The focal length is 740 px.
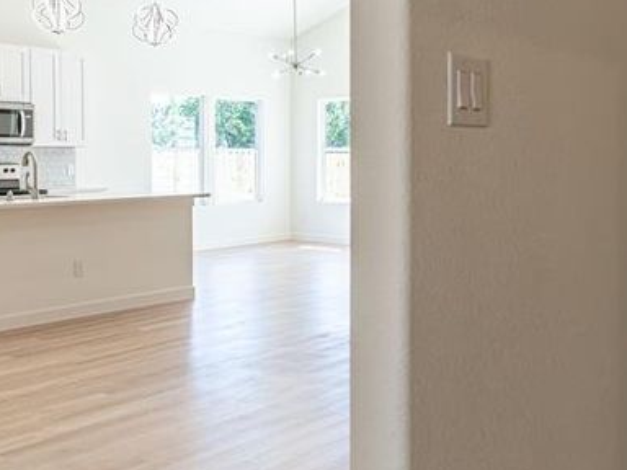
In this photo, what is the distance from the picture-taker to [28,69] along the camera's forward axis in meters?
8.08

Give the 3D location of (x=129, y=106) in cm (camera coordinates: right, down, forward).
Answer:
(-216, -157, 919)

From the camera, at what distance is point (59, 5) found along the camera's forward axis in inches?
227

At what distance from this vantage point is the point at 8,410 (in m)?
4.06

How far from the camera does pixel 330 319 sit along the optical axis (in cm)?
590

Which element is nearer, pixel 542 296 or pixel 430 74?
pixel 430 74

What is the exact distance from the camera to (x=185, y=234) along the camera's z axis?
6794 mm

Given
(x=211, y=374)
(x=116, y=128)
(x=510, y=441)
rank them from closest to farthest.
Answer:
1. (x=510, y=441)
2. (x=211, y=374)
3. (x=116, y=128)

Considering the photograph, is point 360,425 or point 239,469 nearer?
point 360,425

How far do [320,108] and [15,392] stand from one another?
7.00m

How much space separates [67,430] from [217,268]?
4.84 meters

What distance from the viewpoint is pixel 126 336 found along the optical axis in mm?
5510

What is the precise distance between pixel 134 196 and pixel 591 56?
519 centimetres

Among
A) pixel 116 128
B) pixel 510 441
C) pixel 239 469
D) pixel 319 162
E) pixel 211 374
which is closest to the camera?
pixel 510 441

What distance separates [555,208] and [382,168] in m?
0.52

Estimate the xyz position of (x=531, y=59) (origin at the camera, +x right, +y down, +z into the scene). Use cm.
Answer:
(44, -35, 142)

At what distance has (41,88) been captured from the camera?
8.21 metres

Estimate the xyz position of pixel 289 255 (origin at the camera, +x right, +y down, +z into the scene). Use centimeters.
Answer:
(-25, 22, 945)

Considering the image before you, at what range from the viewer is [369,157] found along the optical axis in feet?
4.01

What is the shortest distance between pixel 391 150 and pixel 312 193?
9.65 meters

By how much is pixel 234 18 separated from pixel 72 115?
2.45 metres

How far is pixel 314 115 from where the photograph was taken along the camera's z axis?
35.1ft

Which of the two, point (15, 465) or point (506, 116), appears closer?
point (506, 116)
